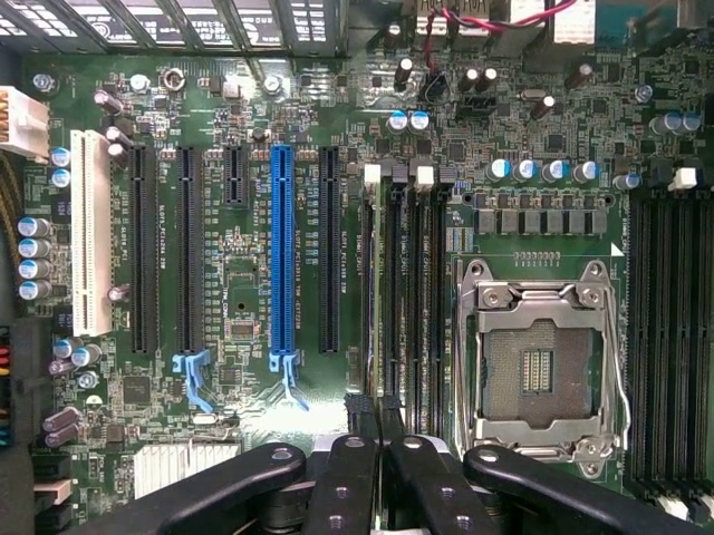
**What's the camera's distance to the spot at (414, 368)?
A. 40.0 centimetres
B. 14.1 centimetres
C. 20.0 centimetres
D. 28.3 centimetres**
C

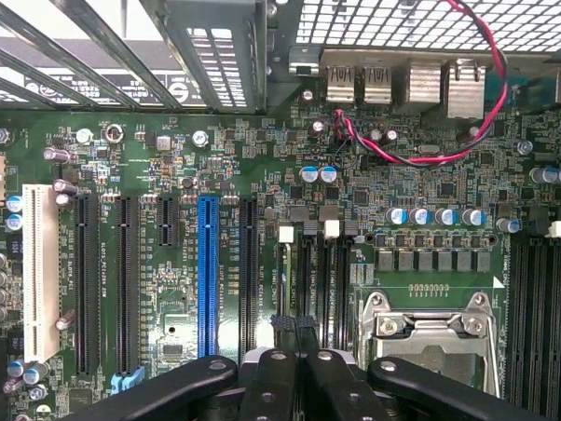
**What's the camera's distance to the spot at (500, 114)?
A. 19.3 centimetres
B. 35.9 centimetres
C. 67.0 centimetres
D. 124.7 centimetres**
A

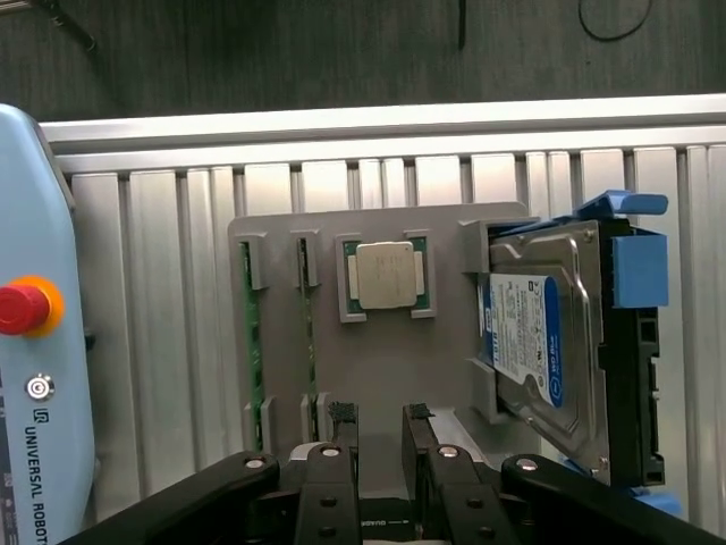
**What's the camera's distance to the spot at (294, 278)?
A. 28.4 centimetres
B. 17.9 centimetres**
A

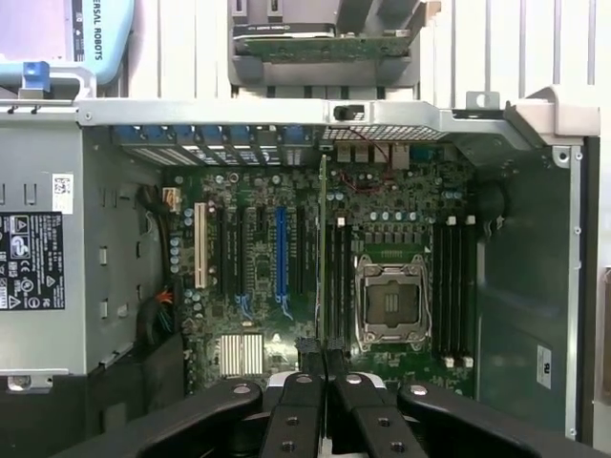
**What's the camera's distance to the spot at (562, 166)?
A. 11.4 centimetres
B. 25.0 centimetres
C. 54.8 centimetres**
B

